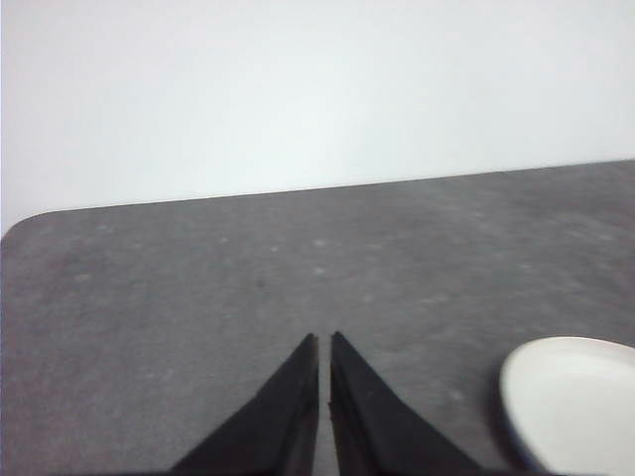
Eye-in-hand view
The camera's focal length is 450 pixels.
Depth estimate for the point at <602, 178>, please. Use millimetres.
It's 859 mm away.
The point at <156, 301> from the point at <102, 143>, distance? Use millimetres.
Best guess: 318 mm.
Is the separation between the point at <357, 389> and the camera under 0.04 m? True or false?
False.
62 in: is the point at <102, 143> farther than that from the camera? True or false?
False.
